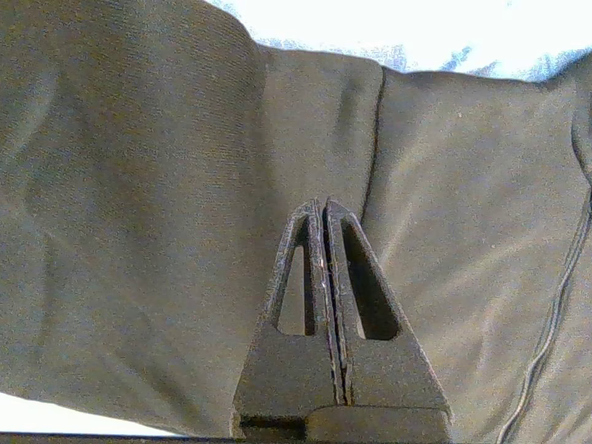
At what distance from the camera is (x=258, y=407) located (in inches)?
2.51

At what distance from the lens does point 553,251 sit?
0.34m

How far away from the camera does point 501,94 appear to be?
0.828ft

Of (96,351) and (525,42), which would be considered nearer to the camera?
(96,351)

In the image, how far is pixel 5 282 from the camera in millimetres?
158

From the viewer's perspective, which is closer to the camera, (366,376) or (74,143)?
(366,376)

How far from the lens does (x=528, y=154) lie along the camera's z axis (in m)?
0.29

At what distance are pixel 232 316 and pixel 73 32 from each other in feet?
0.46

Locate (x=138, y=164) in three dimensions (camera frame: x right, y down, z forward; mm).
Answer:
(-66, -24, 165)

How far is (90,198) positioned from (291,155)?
0.301 feet

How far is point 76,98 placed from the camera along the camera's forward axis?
0.493 ft

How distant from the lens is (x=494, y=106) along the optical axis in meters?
0.25

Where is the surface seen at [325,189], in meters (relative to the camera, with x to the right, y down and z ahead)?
(0.015, -0.016, 0.203)

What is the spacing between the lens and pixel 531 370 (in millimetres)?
369

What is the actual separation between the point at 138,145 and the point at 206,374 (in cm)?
12.0

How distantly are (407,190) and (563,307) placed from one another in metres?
0.25

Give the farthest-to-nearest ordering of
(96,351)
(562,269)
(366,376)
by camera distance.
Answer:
1. (562,269)
2. (96,351)
3. (366,376)
